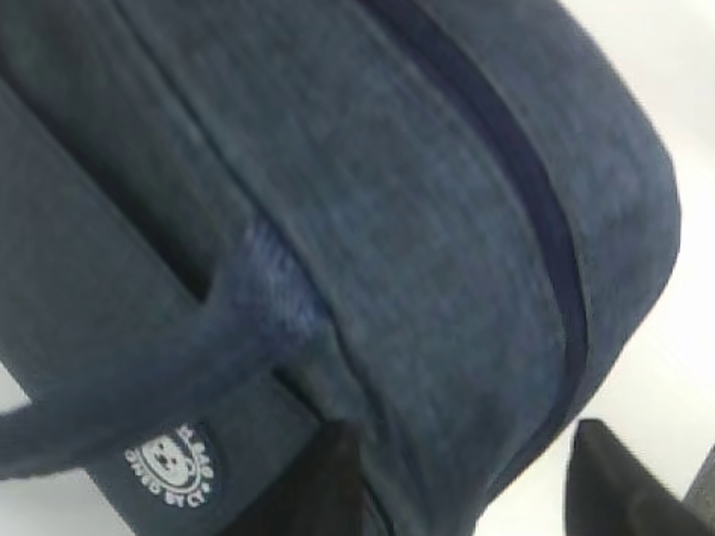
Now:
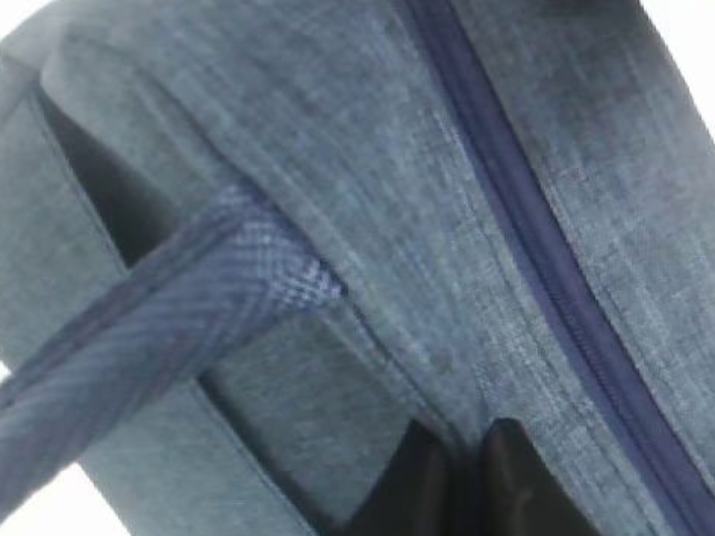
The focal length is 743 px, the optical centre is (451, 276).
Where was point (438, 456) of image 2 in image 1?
on the gripper
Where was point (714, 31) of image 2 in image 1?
[627, 26]
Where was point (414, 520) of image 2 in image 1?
on the gripper
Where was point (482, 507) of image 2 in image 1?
on the gripper
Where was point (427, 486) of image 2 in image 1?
on the gripper
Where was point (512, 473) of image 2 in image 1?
on the gripper
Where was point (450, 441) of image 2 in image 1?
on the gripper
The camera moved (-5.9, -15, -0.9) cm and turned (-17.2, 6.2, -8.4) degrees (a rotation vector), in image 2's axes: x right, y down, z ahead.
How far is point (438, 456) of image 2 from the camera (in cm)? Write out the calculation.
Match in image 1: it moves with the camera, so can't triangulate
Depth ≈ 10.3 cm
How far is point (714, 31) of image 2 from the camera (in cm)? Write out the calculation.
Match in image 1: (627, 26)
Lens distortion: small
Corrected for the turn = (627, 26) rotated by (17.2, -6.2, 8.4) degrees = (621, -220)
Disparity in y = -220 − 31 = -251 px
Pixels from centre = -220 − 276 = -496 px
Depth = (focal length × move down − pixels from centre × move ahead) / disparity = (743 × (-15) − (-496) × (-0.9)) / (-251) = (-11145 − 446.4) / (-251) = -11591.4 / (-251) = 46.2 cm
